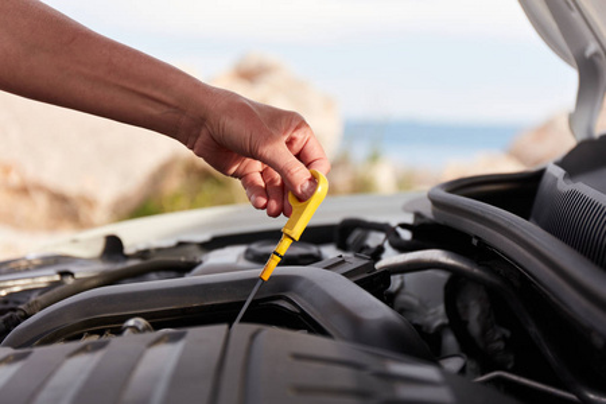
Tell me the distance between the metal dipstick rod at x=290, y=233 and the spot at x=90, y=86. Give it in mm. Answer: 245
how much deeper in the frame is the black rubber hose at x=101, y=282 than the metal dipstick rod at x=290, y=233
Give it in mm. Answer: 172
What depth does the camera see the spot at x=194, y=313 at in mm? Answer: 972
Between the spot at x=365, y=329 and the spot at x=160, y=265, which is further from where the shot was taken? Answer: spot at x=160, y=265
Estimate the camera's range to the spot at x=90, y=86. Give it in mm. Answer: 1075
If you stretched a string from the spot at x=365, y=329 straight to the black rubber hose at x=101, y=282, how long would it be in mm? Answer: 385
